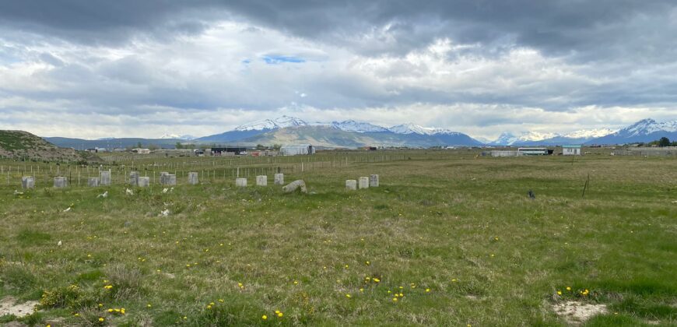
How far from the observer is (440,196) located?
29781mm

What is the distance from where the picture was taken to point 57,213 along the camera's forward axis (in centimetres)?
2317

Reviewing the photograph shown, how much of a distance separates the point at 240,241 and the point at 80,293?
8023 mm

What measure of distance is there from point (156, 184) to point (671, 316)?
137 ft

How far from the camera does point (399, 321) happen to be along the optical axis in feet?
30.0

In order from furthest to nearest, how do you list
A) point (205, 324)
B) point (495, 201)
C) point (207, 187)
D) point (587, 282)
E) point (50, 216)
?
1. point (207, 187)
2. point (495, 201)
3. point (50, 216)
4. point (587, 282)
5. point (205, 324)

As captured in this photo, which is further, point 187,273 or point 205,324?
point 187,273

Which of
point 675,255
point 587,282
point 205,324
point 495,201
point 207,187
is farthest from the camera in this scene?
point 207,187

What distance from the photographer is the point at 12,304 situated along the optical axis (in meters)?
9.62

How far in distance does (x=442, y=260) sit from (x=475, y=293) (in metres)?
3.33

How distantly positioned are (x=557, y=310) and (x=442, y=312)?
337 cm

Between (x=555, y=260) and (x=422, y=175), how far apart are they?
4252 cm

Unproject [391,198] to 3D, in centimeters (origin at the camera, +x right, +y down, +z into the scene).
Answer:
(417, 275, 2998)

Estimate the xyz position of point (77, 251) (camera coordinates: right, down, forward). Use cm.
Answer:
(-1046, 351, 1513)

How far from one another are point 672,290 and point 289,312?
11.1 metres

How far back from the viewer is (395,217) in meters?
23.3

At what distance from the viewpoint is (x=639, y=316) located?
384 inches

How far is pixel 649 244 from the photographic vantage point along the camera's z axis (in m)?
16.7

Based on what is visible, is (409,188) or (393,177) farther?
(393,177)

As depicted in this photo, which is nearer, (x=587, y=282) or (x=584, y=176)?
(x=587, y=282)

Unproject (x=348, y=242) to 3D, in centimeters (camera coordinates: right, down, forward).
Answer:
(45, 363, 1738)

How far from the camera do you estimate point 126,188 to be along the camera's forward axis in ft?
103

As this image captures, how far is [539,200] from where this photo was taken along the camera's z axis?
2792 cm
